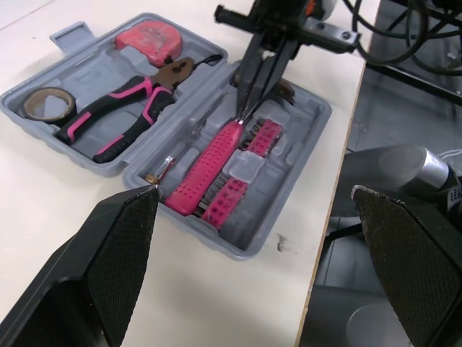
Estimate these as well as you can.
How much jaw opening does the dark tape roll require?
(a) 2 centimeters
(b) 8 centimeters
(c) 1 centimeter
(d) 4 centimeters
d
